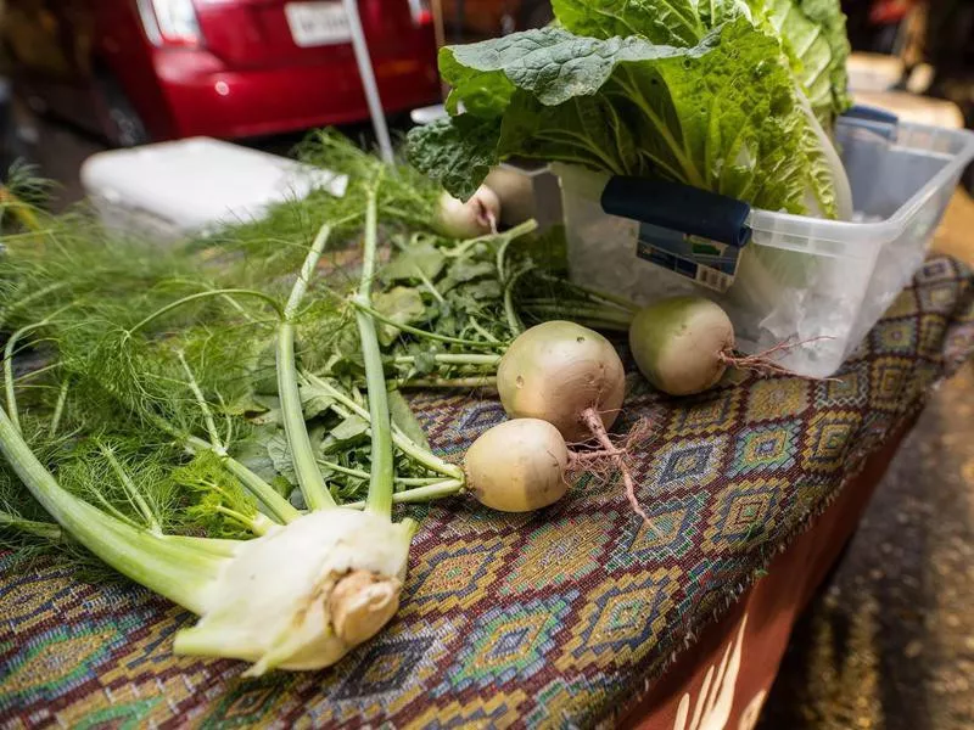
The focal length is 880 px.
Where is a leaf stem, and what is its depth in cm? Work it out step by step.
Position in the image: (375, 370)
Endpoints: (375, 178), (385, 516)
Apparent size = √((385 − 375)² + (516 − 178)²) = 338 px
Real size ≈ 20.6 cm
Distance from the camera = focal length × real size ÷ apparent size = 880 × 20.6 ÷ 338 = 53.6 cm
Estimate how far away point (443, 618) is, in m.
0.468
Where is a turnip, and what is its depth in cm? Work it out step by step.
Position in the image: (567, 386)
Endpoints: (524, 332), (645, 517)
Apparent size = √((645 − 524)² + (517 − 332)²) = 221 px
Real size ≈ 13.6 cm
Distance from the camera = focal length × real size ÷ apparent size = 880 × 13.6 ÷ 221 = 54.2 cm
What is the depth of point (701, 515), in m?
0.516
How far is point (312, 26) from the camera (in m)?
1.288
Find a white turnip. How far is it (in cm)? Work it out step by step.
Position in the image: (693, 346)
Endpoints: (630, 336), (827, 338)
Apparent size = √((827 − 630)² + (338 − 336)²) = 197 px
Real size ≈ 13.0 cm
Distance from the camera = focal length × real size ÷ apparent size = 880 × 13.0 ÷ 197 = 58.1 cm
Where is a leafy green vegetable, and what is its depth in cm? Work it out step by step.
Position in the image: (648, 105)
Endpoints: (447, 79), (805, 130)
Apparent size = √((805 − 447)² + (130 − 79)²) = 362 px
Real size ≈ 23.4 cm
Distance from the camera = focal length × real size ÷ apparent size = 880 × 23.4 ÷ 362 = 56.9 cm
